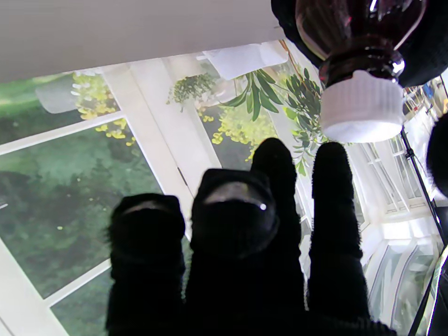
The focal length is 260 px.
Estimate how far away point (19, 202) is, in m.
0.336
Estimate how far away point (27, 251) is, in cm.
33.3
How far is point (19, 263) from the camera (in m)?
0.327
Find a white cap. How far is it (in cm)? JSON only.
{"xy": [362, 118], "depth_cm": 8.5}
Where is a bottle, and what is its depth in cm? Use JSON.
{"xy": [354, 31], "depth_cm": 9.5}
